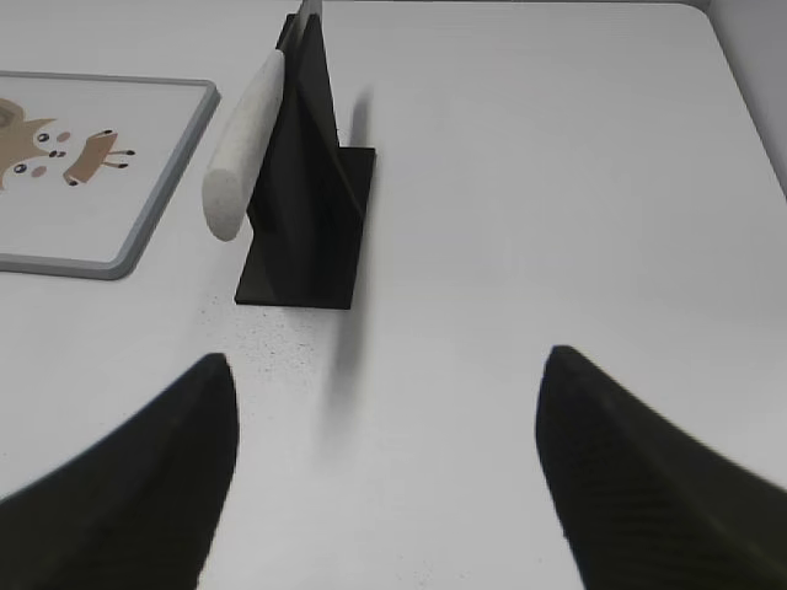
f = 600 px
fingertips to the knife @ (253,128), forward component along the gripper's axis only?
7.5 inches
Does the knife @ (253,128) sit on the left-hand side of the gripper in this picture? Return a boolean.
true
